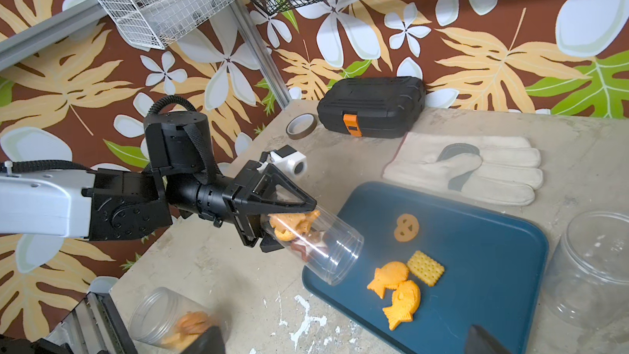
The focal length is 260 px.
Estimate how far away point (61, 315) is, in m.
0.592
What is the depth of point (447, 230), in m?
0.399
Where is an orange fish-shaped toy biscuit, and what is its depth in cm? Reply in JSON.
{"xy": [391, 275], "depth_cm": 37.0}
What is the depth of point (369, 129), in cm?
58.6
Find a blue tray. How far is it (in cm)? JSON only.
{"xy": [489, 247], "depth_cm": 36.1}
